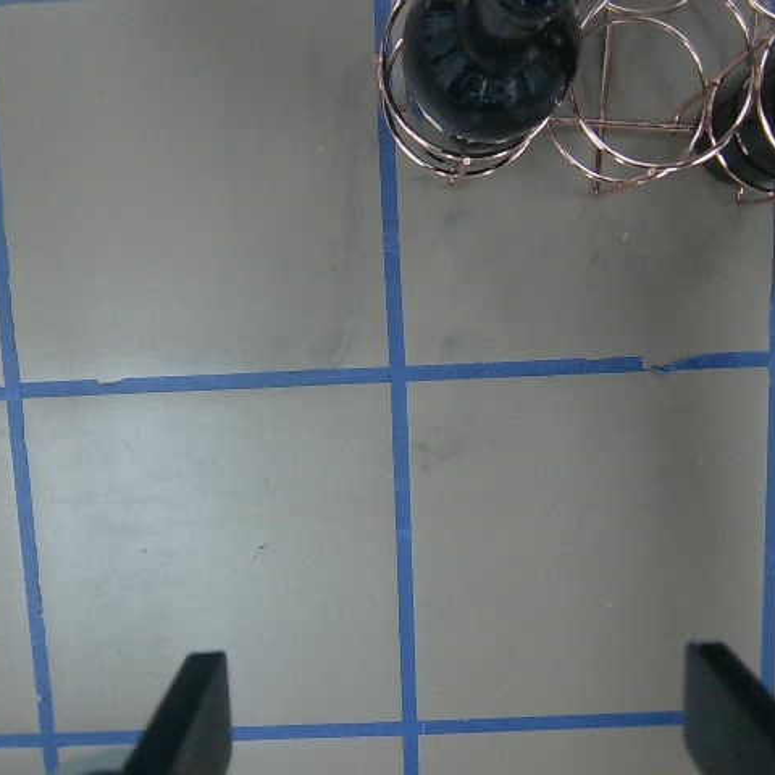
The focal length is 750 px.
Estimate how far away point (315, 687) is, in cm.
49.8
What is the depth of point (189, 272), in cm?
46.4
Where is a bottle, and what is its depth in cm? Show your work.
Location: (486, 63)
Opposite edges: (404, 71), (573, 71)
Apparent span = 573 - 404 = 169 px
Real span: about 6.7 cm
Depth = focal length * real span / apparent span = 750 * 6.7 / 169 = 29.7 cm
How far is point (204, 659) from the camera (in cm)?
13.9
